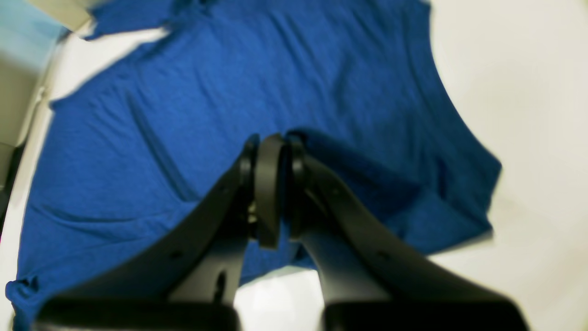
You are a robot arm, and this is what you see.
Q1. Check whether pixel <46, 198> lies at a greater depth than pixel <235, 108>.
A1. Yes.

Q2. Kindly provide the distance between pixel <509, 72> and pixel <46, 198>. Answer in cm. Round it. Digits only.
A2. 61

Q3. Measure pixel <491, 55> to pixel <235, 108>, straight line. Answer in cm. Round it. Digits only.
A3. 22

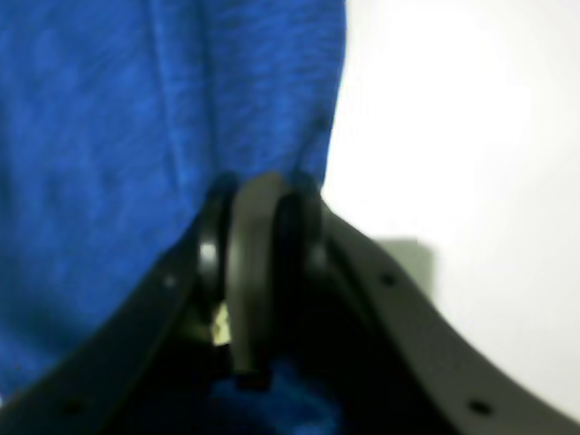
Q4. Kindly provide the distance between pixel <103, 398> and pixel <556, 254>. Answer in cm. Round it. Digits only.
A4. 10

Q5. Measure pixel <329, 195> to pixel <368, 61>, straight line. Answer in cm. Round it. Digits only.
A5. 3

